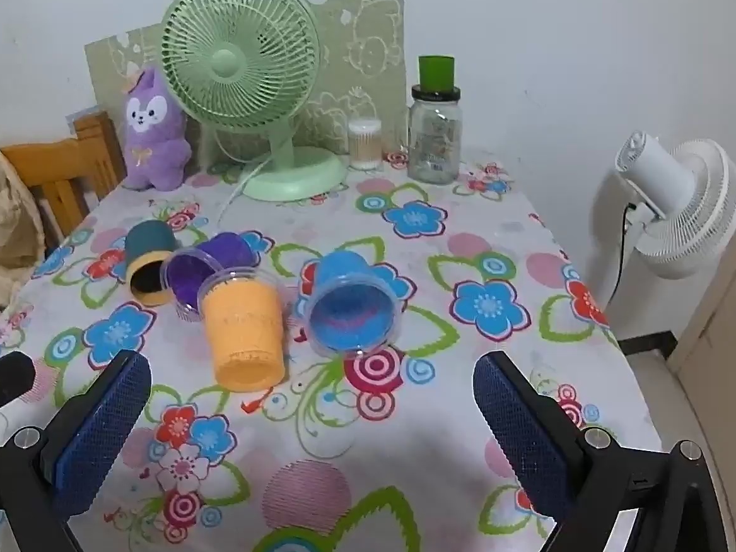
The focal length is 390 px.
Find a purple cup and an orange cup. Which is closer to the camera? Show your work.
Purple cup: pixel (186, 268), depth ≈ 37.8 cm
Orange cup: pixel (239, 302), depth ≈ 29.1 cm
Depths: 29.1 < 37.8
Closer to the camera: orange cup
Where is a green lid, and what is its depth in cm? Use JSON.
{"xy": [435, 69], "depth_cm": 47.8}
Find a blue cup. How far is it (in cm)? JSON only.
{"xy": [351, 313], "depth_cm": 34.8}
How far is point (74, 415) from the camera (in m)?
0.07
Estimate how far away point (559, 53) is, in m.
0.54
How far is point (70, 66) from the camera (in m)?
0.62
